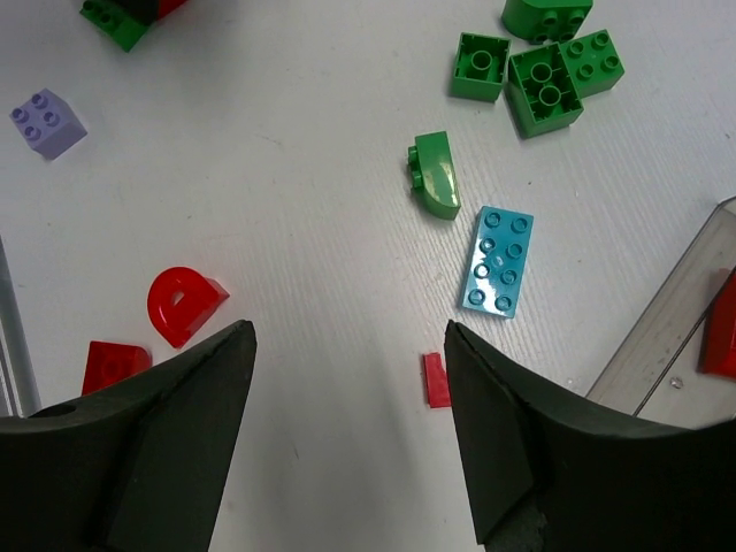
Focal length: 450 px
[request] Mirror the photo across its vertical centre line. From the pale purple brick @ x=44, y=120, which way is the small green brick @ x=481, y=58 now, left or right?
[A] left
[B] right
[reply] A
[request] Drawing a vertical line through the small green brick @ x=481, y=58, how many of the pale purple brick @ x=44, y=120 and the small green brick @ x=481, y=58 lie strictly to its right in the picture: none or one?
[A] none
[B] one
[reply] A
